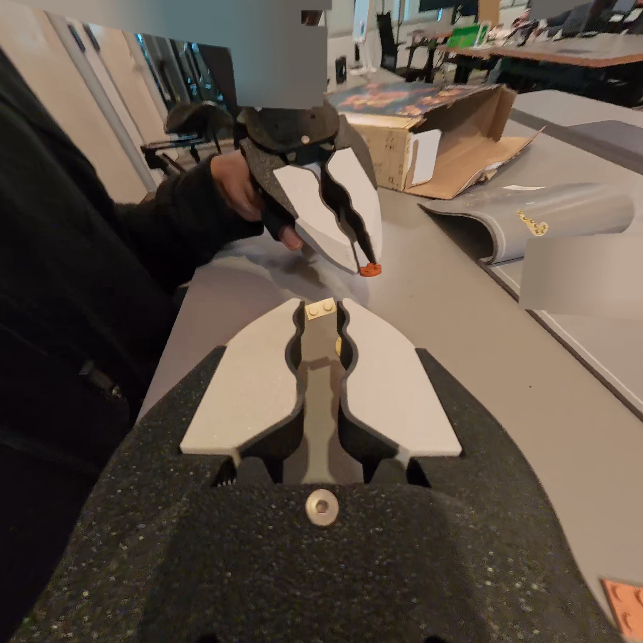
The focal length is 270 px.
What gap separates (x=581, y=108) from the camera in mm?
540

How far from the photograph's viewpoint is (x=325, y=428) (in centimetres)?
17.4

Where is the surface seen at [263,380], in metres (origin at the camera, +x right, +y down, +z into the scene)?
(-0.017, 0.018, 0.081)

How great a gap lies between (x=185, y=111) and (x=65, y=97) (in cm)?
267.9

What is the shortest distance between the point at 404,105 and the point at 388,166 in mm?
116

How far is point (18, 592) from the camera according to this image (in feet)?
0.417

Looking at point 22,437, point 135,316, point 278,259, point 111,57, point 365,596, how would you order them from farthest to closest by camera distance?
point 111,57
point 278,259
point 135,316
point 22,437
point 365,596

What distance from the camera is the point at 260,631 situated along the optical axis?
3.7 centimetres

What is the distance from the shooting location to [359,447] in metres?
0.072

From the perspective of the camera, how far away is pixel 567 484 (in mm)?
141

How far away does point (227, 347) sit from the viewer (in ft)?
0.308

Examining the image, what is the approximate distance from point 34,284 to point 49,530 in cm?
13.4

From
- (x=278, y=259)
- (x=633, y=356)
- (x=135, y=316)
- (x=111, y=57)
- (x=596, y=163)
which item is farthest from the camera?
(x=111, y=57)

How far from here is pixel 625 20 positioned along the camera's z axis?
7.261ft

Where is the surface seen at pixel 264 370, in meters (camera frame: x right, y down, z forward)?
(-0.018, 0.015, 0.085)

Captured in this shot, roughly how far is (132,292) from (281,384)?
0.217 meters

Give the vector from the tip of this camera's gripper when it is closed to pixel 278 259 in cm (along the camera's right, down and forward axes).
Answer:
(-4.9, -6.1, 16.4)

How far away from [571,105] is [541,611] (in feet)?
2.822

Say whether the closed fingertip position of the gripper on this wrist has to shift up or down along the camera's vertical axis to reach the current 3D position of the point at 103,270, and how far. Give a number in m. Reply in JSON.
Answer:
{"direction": "up", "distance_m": 0.030}

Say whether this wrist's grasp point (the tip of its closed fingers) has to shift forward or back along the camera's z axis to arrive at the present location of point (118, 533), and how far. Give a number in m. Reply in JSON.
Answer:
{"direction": "back", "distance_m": 0.095}

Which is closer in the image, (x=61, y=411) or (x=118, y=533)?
(x=118, y=533)

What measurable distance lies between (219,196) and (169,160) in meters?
0.345

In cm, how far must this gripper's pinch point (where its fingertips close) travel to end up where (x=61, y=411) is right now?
16.1

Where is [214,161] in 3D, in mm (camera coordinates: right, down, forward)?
(-99, -147, 249)

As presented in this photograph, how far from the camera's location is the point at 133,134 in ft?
8.789

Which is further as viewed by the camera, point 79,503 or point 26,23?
point 26,23

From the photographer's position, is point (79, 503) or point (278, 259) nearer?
point (79, 503)
